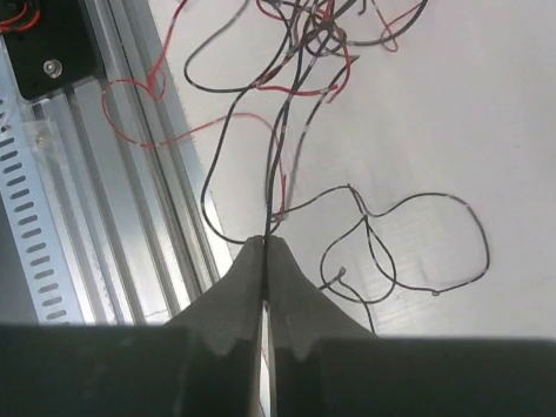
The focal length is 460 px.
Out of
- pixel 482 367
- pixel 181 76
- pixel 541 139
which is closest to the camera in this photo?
pixel 482 367

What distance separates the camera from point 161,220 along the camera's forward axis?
0.347 meters

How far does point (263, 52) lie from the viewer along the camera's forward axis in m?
0.334

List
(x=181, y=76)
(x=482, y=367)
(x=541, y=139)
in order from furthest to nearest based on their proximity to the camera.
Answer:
1. (x=181, y=76)
2. (x=541, y=139)
3. (x=482, y=367)

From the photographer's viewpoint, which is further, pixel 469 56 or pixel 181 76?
pixel 181 76

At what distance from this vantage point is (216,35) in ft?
1.110

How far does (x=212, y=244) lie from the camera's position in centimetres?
34.4

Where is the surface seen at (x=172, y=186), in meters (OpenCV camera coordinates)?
(-0.079, -0.018, 0.347)

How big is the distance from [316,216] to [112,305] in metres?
0.173

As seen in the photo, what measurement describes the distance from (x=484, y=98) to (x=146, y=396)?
1.095ft

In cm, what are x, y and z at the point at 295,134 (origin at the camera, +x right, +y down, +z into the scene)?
(1.4, -5.4, 33.3)

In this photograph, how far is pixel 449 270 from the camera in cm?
32.1

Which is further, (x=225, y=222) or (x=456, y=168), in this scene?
(x=225, y=222)

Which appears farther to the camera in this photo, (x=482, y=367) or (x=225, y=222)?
(x=225, y=222)

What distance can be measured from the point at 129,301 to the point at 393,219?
20.7 centimetres

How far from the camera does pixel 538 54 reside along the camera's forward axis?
1.015ft

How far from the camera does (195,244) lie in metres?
0.346

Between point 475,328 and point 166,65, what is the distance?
29.3 centimetres

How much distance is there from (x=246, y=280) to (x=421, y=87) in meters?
0.259

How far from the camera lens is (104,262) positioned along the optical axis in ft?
1.166

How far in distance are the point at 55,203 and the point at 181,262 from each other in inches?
4.45

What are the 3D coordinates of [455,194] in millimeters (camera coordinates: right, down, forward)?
(124, -10, 319)

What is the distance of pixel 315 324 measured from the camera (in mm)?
82
